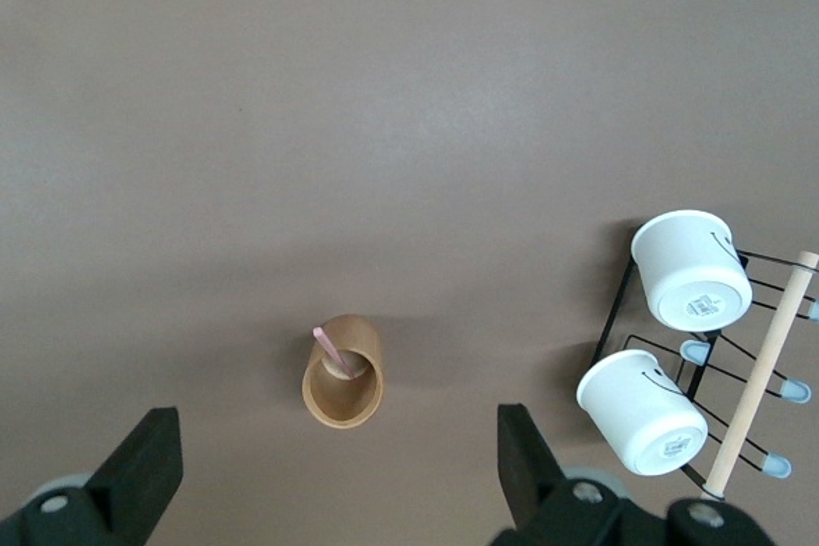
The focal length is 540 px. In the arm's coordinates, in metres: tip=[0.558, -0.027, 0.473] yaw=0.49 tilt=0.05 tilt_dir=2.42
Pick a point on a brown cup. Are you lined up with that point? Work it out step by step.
Brown cup: pixel (343, 401)
Going straight down, the gripper lands at: (370, 237)
Gap right in the picture: about -0.030 m
Gap up in the picture: about -0.167 m
Picture right, in the arm's axes = (cos(yaw), sin(yaw)) = (cos(0.49), sin(0.49)) = (0.882, 0.471)
Picture up, in the arm's axes = (-sin(yaw), cos(yaw)) = (-0.471, 0.882)
Move = gap right * picture right + gap up * picture up = -0.030 * (0.882, 0.471) + (-0.167) * (-0.471, 0.882) = (0.052, -0.161) m
Goal = tip + move = (0.558, -0.027) + (0.052, -0.161) = (0.610, -0.188) m
Distance to move = sqrt(0.052^2 + (-0.161)^2) = 0.169 m
Lined up (within 0.02 m)? 0.169 >= 0.02, so no
